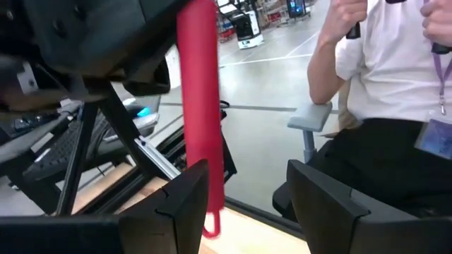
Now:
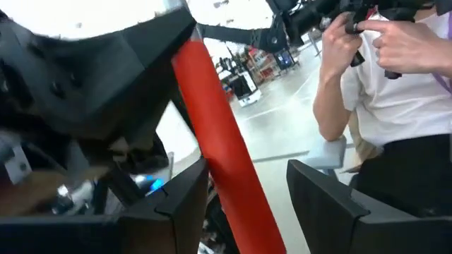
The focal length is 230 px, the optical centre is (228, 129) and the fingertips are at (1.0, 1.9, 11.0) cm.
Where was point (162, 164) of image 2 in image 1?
[160, 91]
